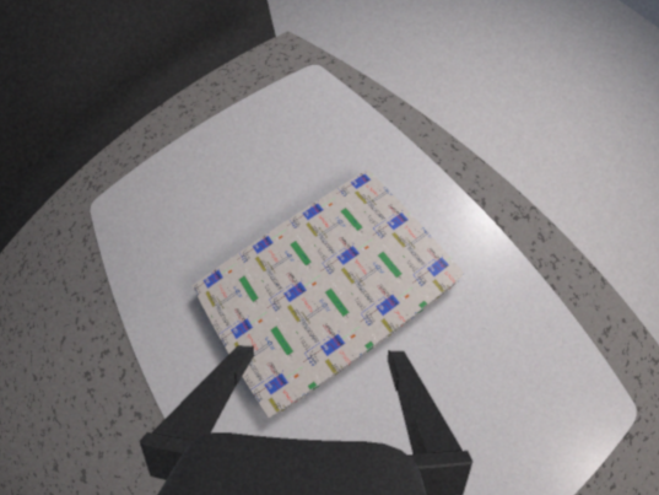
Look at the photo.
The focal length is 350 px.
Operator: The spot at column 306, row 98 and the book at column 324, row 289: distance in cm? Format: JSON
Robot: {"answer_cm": 29.0}
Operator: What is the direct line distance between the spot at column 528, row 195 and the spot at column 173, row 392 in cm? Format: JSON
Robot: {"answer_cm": 140.4}
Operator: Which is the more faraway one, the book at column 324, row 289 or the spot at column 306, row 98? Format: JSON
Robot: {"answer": "spot at column 306, row 98"}
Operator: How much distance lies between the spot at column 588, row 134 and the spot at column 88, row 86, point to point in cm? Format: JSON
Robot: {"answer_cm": 198.3}
